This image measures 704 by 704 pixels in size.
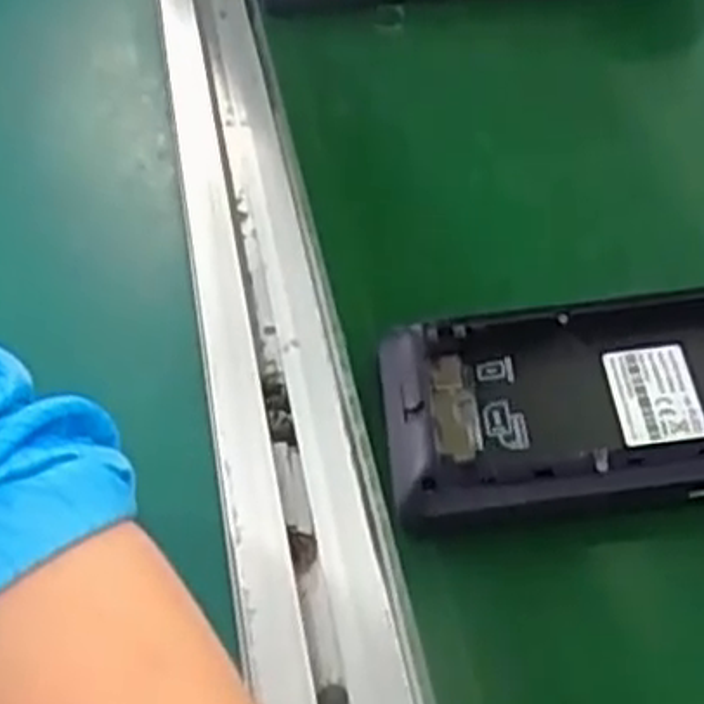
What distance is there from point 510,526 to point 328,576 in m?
0.055

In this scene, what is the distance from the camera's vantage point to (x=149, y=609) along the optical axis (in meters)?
0.271

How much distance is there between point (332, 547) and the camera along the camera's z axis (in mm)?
346

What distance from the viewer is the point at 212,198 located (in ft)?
1.558

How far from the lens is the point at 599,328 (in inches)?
14.95

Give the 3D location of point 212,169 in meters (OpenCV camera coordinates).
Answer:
(-0.056, -0.075, 0.488)

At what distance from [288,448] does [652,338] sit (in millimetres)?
122

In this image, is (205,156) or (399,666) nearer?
(399,666)

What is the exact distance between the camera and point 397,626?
323mm

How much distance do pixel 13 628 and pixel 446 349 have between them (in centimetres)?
17.1

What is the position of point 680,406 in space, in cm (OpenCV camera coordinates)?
(10.0, 1.7, 35.0)

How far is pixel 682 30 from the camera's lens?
21.78 inches

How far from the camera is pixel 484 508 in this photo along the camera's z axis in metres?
0.339

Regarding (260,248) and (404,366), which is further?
(260,248)

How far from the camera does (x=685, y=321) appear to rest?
1.231 feet

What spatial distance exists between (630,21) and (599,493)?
30.3 cm

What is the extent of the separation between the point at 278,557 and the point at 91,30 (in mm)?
330

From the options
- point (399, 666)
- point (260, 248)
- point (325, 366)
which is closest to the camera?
point (399, 666)

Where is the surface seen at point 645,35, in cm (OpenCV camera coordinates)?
(14.3, -15.4, 55.8)

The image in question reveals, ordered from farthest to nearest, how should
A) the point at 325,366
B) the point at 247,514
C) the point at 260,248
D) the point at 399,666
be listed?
the point at 260,248 > the point at 325,366 > the point at 247,514 > the point at 399,666

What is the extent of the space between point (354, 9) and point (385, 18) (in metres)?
0.019

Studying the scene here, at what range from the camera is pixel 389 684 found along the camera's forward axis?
31.1 cm

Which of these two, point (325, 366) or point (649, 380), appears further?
point (325, 366)
